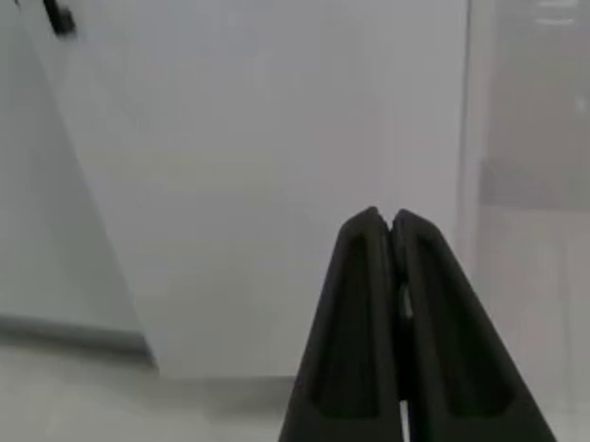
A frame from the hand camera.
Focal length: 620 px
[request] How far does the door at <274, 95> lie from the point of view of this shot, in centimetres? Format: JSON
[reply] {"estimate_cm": 61.8}
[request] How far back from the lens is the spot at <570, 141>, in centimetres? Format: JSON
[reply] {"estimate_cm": 117.1}
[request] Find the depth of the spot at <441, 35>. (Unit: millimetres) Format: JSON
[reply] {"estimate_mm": 529}
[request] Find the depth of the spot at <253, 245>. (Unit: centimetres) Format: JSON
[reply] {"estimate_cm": 76.4}
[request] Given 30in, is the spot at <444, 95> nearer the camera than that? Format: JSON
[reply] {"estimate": true}
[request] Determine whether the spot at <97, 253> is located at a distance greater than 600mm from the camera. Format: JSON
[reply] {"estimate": true}
